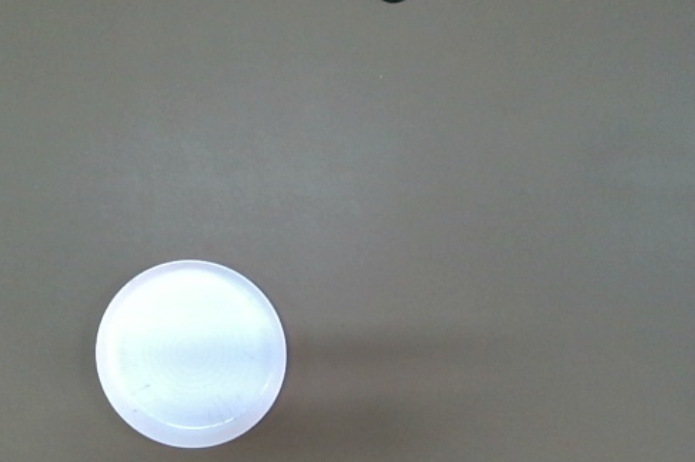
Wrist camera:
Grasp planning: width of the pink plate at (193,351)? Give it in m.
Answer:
0.187 m
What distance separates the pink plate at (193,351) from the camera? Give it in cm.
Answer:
54.9 cm
